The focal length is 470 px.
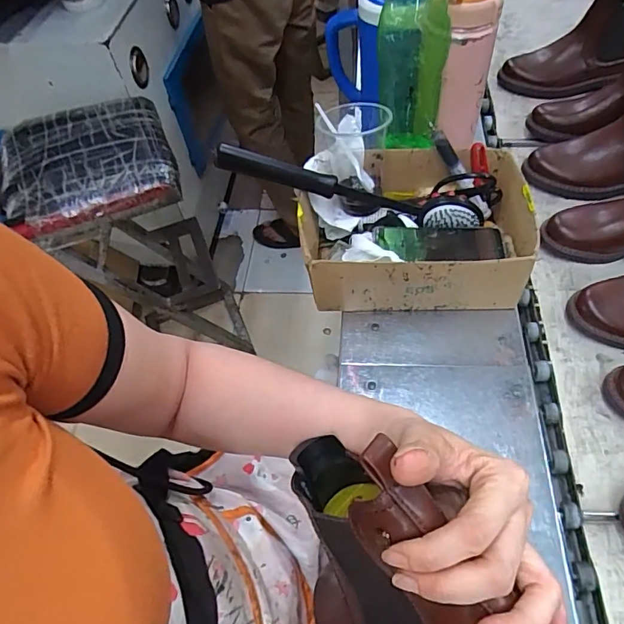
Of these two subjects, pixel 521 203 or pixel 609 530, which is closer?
pixel 609 530

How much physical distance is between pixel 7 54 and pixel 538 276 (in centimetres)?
112.3

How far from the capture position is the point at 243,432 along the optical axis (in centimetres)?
34.5

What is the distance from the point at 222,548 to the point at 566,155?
0.741m

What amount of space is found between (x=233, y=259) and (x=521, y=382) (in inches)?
49.75

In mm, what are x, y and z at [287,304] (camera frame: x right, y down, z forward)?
(-70, -23, 1549)

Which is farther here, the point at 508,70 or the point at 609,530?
the point at 508,70

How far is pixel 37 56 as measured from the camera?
1.028 m

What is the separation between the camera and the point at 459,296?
0.574 meters

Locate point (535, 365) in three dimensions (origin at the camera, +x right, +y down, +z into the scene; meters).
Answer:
(0.290, 0.068, 0.583)

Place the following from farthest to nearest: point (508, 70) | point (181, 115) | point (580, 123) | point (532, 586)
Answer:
point (181, 115)
point (508, 70)
point (580, 123)
point (532, 586)

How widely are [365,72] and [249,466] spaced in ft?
2.133

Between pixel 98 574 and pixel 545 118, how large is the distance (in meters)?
0.885

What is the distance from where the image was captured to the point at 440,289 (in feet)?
1.842

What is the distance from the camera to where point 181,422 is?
1.200 feet

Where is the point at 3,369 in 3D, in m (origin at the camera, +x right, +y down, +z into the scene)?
(-0.124, 0.023, 0.204)

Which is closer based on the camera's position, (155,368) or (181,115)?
(155,368)

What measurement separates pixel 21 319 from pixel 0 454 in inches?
2.16

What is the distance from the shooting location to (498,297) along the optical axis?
0.573 meters

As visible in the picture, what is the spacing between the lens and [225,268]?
1.632m

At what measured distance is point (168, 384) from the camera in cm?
34.8

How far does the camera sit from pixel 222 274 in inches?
62.99

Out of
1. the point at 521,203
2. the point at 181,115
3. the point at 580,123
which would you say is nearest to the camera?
the point at 521,203
